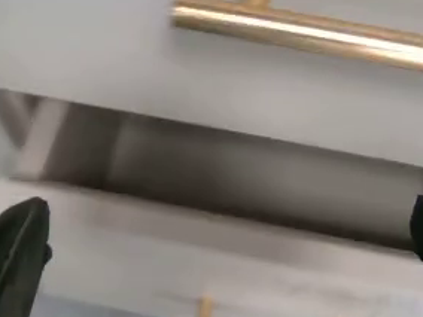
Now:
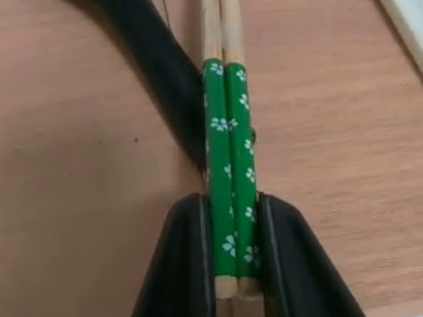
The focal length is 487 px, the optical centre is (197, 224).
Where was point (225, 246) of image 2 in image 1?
moved
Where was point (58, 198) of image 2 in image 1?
out of view
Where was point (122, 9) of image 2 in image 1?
out of view
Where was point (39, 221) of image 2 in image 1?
out of view
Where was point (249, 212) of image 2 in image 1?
moved
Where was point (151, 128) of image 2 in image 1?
out of view
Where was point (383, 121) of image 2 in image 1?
out of view
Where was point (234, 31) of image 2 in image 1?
out of view
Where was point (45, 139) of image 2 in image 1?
out of view
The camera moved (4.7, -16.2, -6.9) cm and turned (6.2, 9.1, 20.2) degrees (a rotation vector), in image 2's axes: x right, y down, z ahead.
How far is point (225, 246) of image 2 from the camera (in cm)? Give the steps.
In image 1: it moved, so can't triangulate
Estimated depth ≈ 12.0 cm
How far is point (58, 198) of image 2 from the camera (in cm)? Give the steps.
In image 1: out of view, so can't triangulate
Estimated depth ≈ 16.5 cm
